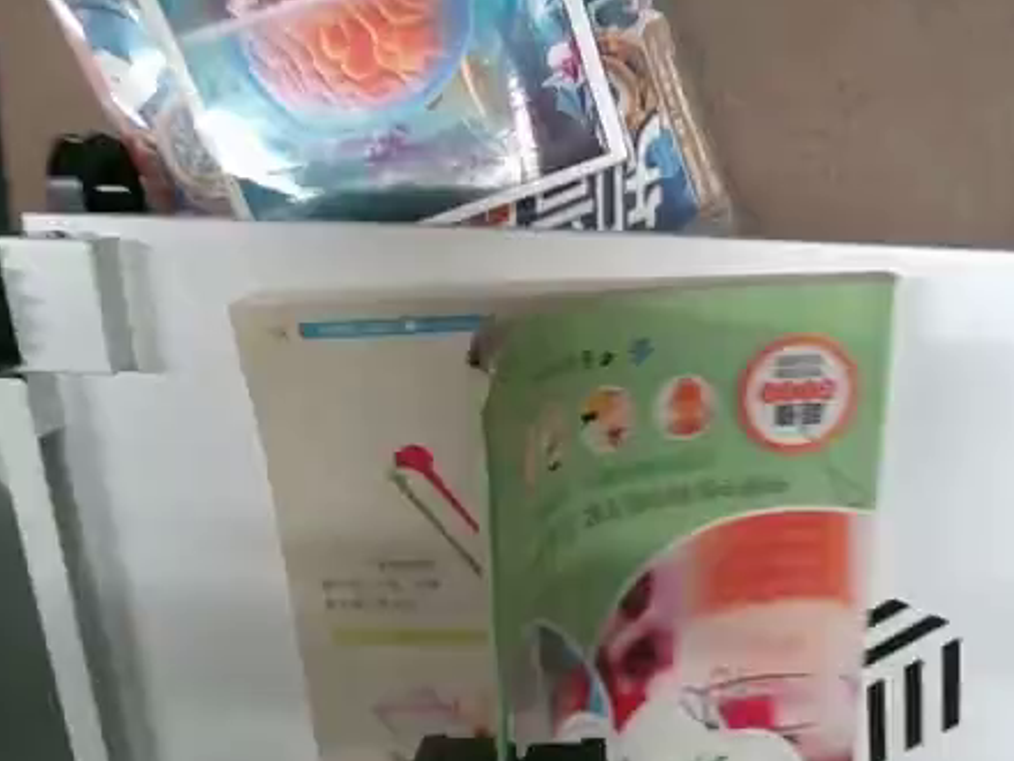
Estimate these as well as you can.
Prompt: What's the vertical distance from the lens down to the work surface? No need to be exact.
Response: About 357mm

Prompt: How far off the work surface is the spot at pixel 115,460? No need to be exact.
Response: About 123mm

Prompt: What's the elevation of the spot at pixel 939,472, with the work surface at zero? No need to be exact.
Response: About 115mm

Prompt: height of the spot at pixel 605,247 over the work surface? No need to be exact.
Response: About 127mm

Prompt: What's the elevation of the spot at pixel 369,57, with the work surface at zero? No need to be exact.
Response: About 21mm

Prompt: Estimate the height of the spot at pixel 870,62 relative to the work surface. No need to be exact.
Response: About 0mm

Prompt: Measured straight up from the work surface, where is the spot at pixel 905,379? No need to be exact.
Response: About 116mm

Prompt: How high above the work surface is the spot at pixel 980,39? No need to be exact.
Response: About 0mm

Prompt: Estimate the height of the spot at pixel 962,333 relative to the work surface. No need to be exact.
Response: About 116mm

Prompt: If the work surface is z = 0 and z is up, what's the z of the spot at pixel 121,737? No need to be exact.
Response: About 119mm

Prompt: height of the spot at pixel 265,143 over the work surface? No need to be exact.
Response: About 33mm

